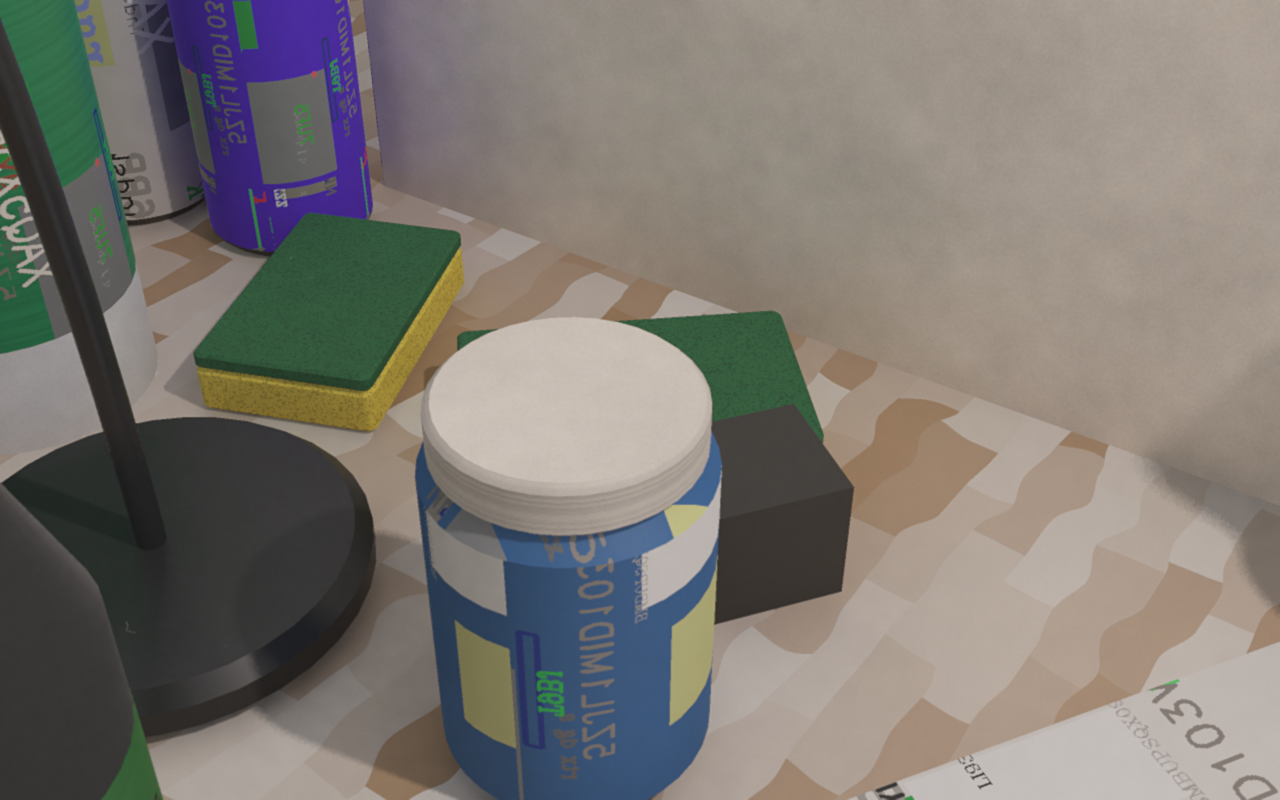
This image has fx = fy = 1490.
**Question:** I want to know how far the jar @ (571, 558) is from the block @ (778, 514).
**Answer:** I'd say 4.3 inches.

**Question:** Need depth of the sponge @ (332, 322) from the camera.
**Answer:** It's 20.3 inches away.

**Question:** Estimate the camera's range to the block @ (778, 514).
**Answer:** It's 16.4 inches away.

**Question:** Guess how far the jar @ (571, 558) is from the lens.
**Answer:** About 12.7 inches.

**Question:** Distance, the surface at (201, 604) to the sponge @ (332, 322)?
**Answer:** Around 5.2 inches.

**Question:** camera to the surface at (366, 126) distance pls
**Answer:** 27.0 inches from the camera.

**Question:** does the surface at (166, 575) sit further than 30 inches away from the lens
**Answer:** No.

